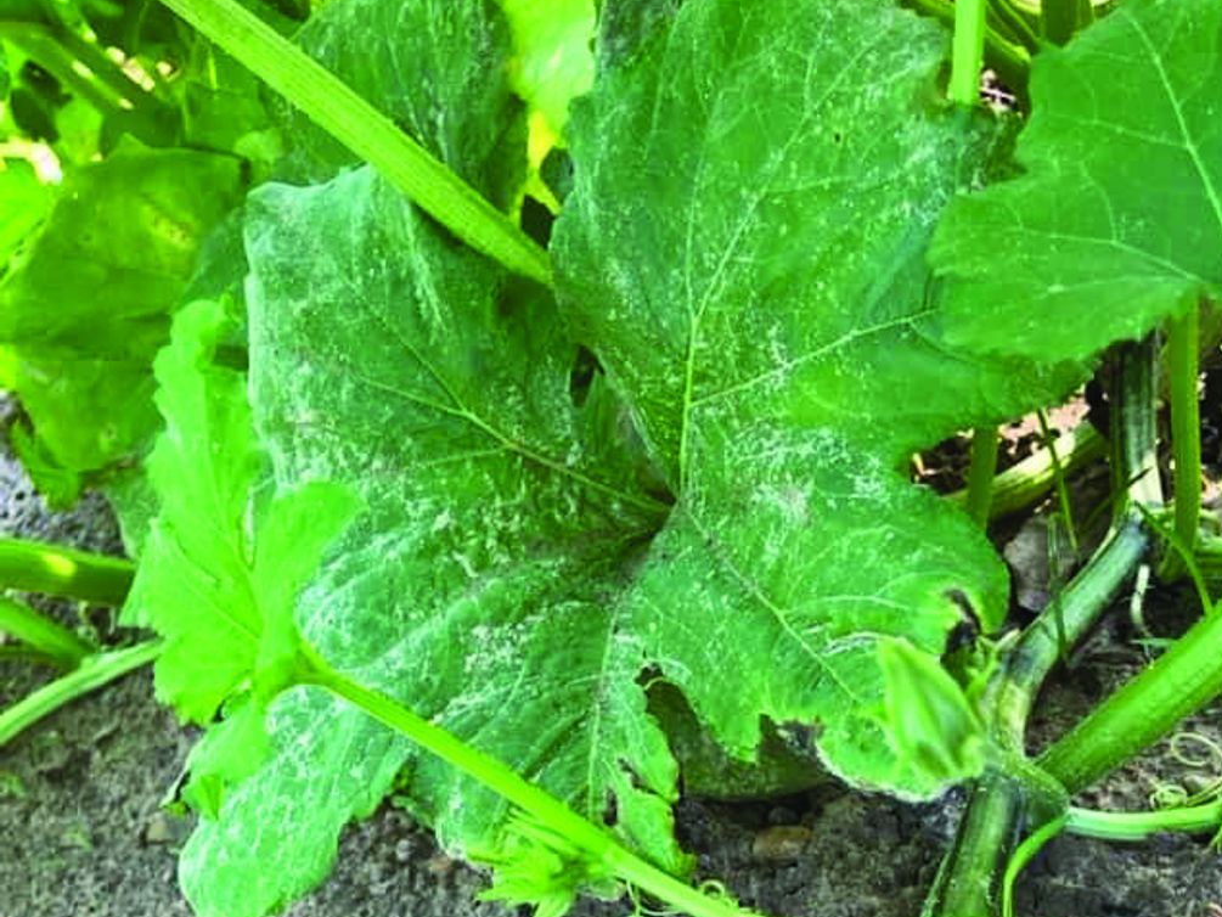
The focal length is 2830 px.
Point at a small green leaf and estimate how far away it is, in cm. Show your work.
Location: (220, 533)
Endpoints: (206, 301), (220, 707)
Size in pixels = sqrt((220 - 206)^2 + (707 - 301)^2) = 406 px
True size ≈ 9.1 cm
Distance = focal length * true size / size in pixels = 2830 * 9.1 / 406 = 63.4 cm
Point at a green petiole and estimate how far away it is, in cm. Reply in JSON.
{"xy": [614, 851], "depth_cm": 68.5}
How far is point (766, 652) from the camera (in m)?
0.706
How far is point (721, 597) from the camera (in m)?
0.725
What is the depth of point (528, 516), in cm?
77.1
